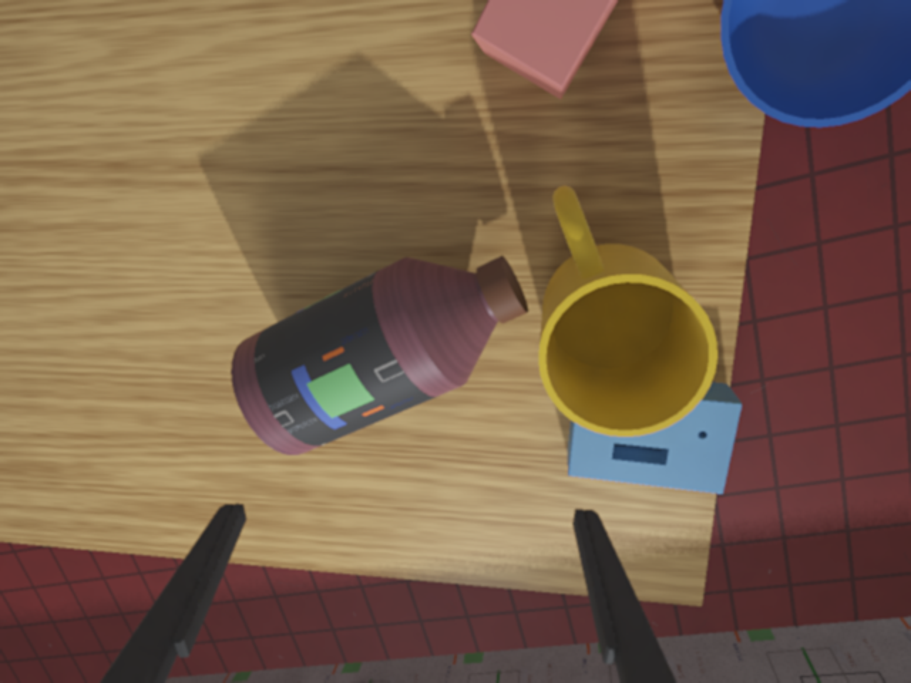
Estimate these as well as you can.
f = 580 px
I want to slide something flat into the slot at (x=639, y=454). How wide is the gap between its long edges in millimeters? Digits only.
10

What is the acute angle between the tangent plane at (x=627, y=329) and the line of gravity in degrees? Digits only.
90

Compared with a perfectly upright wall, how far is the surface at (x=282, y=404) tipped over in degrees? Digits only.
89

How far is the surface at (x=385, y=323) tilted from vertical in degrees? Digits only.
66

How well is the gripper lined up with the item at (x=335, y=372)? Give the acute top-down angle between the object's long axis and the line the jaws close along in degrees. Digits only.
29

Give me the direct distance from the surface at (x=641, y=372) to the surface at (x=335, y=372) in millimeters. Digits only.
153

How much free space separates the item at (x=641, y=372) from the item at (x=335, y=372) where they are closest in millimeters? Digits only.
6

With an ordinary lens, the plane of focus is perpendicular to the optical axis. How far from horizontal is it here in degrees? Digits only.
20

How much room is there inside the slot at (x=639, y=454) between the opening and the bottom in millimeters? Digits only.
15

